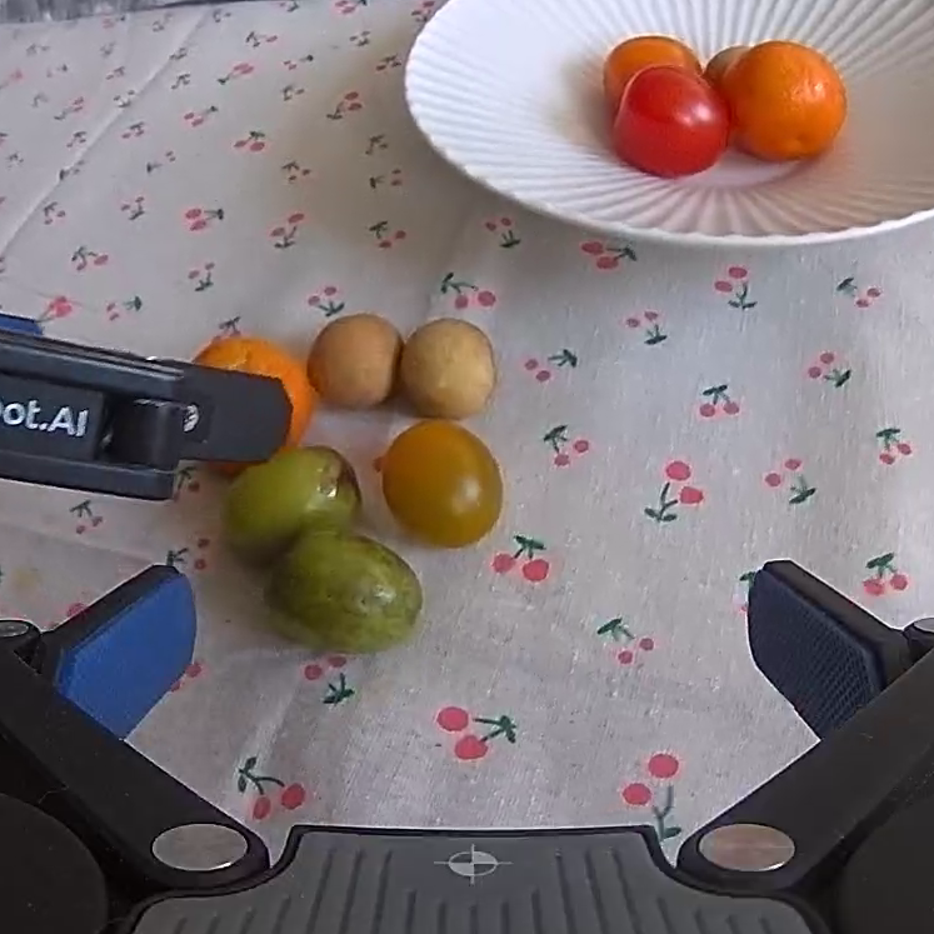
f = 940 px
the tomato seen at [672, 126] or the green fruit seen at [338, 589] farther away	The tomato.
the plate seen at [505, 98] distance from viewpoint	328 mm.
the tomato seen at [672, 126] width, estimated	38 mm.
